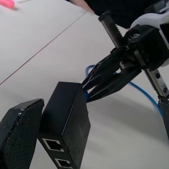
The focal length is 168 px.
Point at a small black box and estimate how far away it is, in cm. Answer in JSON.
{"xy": [65, 126], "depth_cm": 9.6}
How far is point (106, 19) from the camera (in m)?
0.180
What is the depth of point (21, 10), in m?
0.435
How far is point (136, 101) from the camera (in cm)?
30.3
